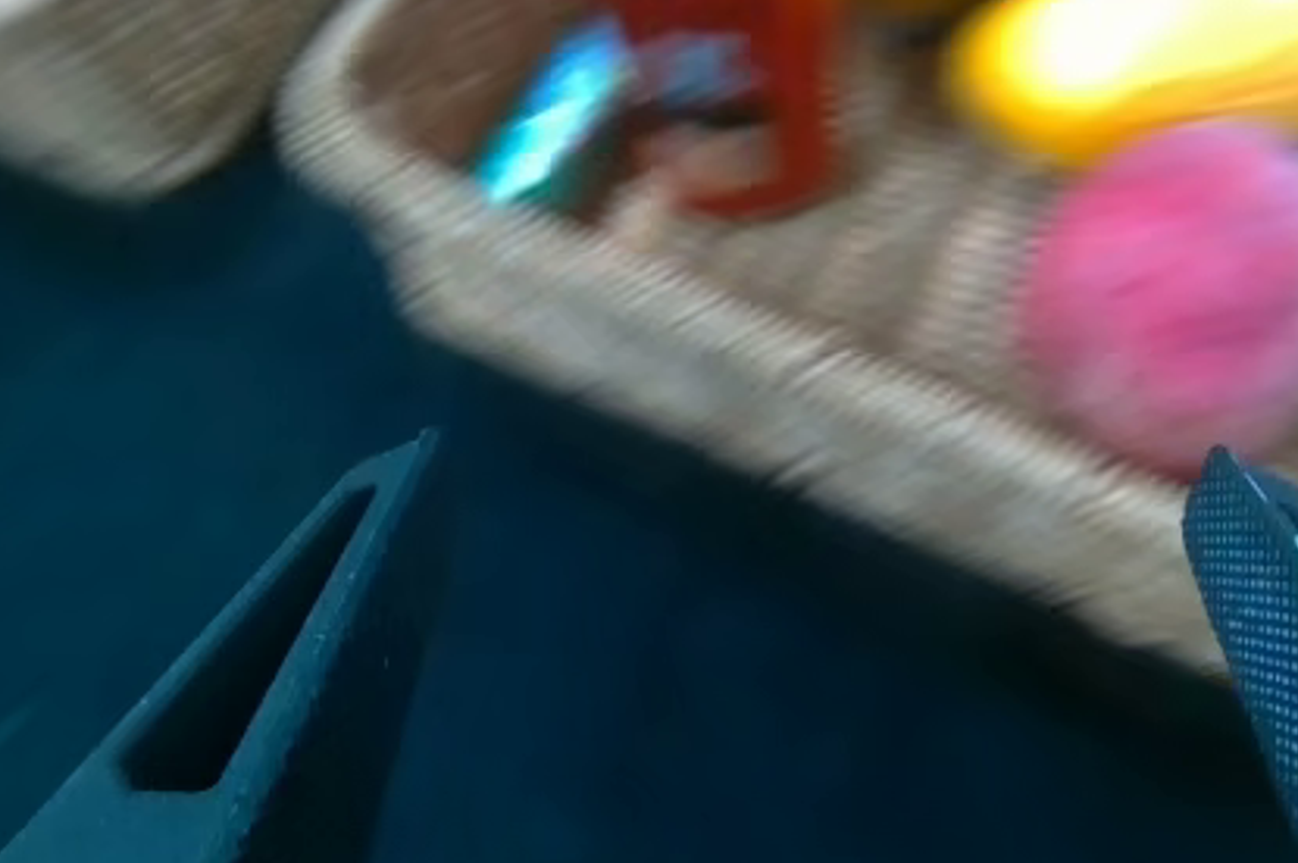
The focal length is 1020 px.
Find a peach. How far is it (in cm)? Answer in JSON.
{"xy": [1196, 292], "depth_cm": 18.6}
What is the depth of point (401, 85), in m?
0.240
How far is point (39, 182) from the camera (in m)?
0.308
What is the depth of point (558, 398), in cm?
27.1
